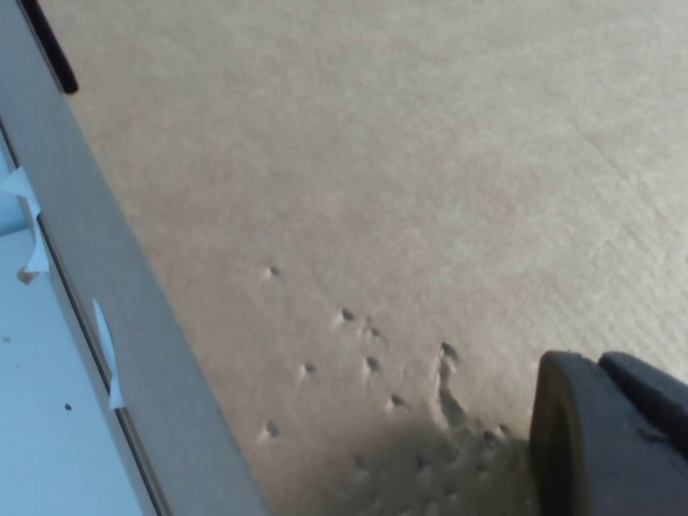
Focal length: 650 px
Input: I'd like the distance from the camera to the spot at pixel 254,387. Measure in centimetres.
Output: 11.7cm
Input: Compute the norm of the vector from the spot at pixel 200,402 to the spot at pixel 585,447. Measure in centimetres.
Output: 7.2cm
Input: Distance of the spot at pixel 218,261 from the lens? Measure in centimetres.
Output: 13.0cm
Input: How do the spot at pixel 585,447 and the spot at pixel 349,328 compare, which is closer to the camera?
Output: the spot at pixel 585,447
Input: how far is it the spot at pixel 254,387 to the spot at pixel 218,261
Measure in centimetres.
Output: 2.8cm
